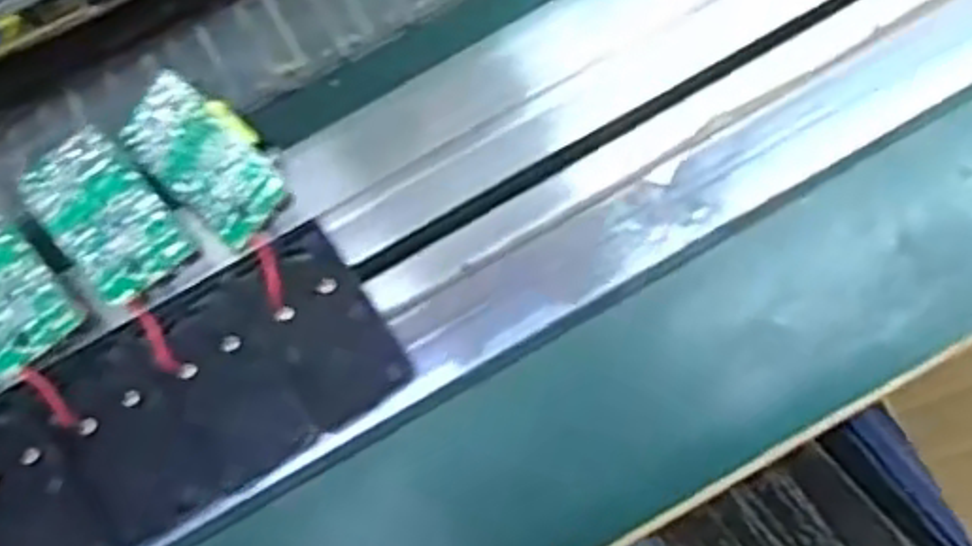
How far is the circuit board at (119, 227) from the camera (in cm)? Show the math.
Opposite edges: (51, 149), (157, 285)
Physical size ≈ 6.3 cm
Size in the image = √((157 − 51)² + (285 − 149)²) = 172 px
Focal length ≈ 1070 px
Depth = focal length × physical size ÷ size in the image = 1070 × 6.3 ÷ 172 = 39.2 cm
